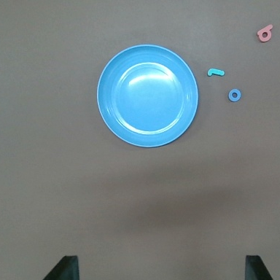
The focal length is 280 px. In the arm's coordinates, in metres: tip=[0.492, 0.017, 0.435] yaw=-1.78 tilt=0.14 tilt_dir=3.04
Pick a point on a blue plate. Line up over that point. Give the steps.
Blue plate: at (148, 96)
Where the gripper would land: (172, 138)
Offset right in the picture ~ -0.047 m
Offset up in the picture ~ 0.082 m
Picture right, in the arm's axes = (cos(yaw), sin(yaw)) = (cos(-1.78), sin(-1.78)) = (-0.208, -0.978)
Picture up, in the arm's axes = (-sin(yaw), cos(yaw)) = (0.978, -0.208)
Move = offset right * picture right + offset up * picture up = -0.047 * (-0.208, -0.978) + 0.082 * (0.978, -0.208) = (0.090, 0.029) m
Goal = tip + move = (0.492, 0.017) + (0.090, 0.029) = (0.582, 0.046) m
Distance to move = sqrt(0.090**2 + 0.029**2) = 0.095 m
Lined up to begin with (within 0.02 m)? 0.095 >= 0.02, so no
